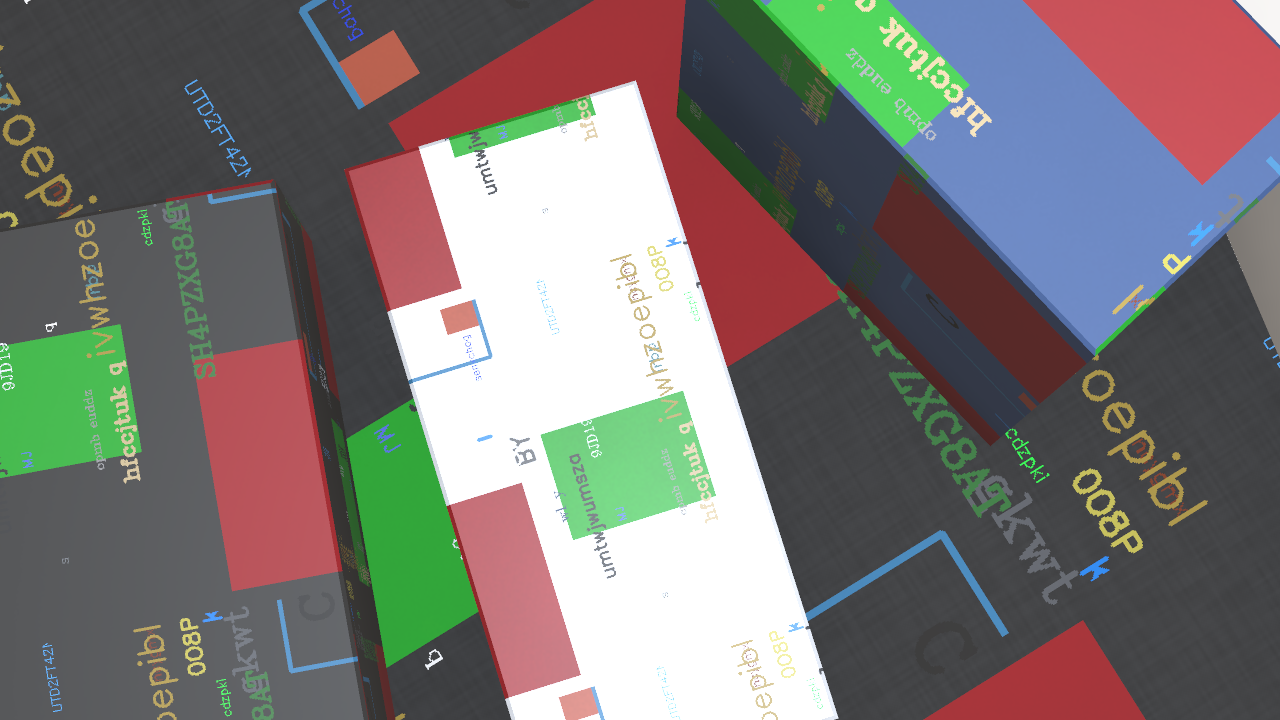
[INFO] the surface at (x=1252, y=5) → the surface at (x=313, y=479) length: 24.1cm
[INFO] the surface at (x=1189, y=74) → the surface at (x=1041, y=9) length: 2.8cm
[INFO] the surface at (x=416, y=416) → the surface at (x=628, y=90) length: 10.6cm
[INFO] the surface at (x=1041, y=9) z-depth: 53.5cm
